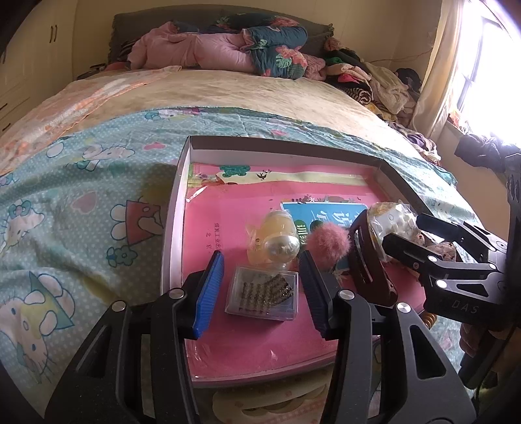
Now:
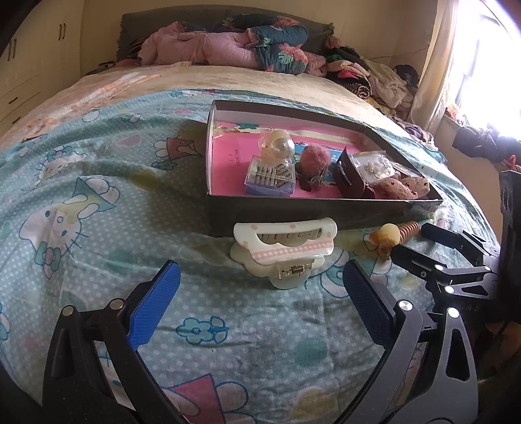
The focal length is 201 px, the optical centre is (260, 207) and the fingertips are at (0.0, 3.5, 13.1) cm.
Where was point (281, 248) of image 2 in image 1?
[272, 417]
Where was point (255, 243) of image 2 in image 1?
[241, 418]
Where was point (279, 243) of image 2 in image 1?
[270, 412]
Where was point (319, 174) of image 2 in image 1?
[330, 270]
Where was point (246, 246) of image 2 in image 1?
[229, 422]
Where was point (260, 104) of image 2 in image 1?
[251, 139]
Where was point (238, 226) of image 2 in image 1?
[218, 404]
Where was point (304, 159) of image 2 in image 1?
[313, 252]
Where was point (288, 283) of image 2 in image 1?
out of view
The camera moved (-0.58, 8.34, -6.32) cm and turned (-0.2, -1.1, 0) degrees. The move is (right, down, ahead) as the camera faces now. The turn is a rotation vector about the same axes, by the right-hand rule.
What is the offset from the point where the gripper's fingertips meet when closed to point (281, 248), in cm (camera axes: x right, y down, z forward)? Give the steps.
In image 1: (272, 417)
Lens distortion: too large to triangulate
Depth ≈ 12.3 cm
Right of the camera = (x − centre x) × depth ÷ focal length = (281 − 260) × 12.3 ÷ 201 = 1.3 cm
Down from the camera = (y − centre y) × depth ÷ focal length = (248 − 207) × 12.3 ÷ 201 = 2.5 cm
Offset = (right, down, depth) − fingertips = (1.3, 2.5, 12.3) − (0.0, 3.5, 13.1) = (1.3, -1.0, -0.8) cm
If I closed now, would that point be between the fingertips? maybe
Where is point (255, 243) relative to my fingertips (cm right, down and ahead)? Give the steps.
In image 1: (241, 418)
Lens distortion: too large to triangulate
Depth ≈ 12.0 cm
Right of the camera = (x − centre x) × depth ÷ focal length = (255 − 260) × 12.0 ÷ 201 = -0.3 cm
Down from the camera = (y − centre y) × depth ÷ focal length = (243 − 207) × 12.0 ÷ 201 = 2.1 cm
Offset = (right, down, depth) − fingertips = (-0.3, 2.1, 12.0) − (0.0, 3.5, 13.1) = (-0.3, -1.4, -1.1) cm
If I closed now, would that point be between the fingertips? maybe
